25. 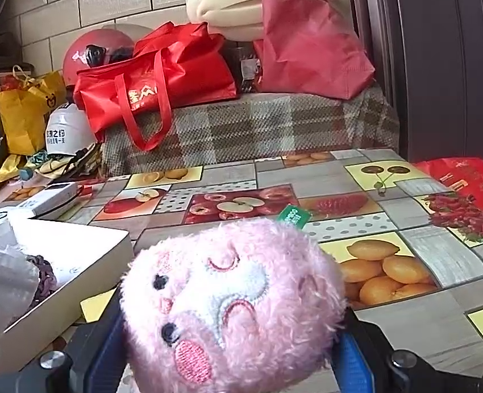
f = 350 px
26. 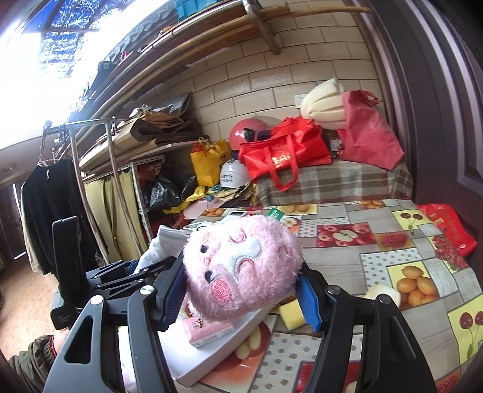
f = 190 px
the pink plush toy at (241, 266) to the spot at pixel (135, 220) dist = 1.231 m
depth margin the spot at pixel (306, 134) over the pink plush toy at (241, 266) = 0.608 m
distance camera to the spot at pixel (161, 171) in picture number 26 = 1.157 m
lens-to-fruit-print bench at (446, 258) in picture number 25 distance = 0.296 m
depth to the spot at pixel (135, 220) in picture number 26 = 1.100 m
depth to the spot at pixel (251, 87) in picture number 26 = 0.995 m
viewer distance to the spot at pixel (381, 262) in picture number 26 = 0.294 m
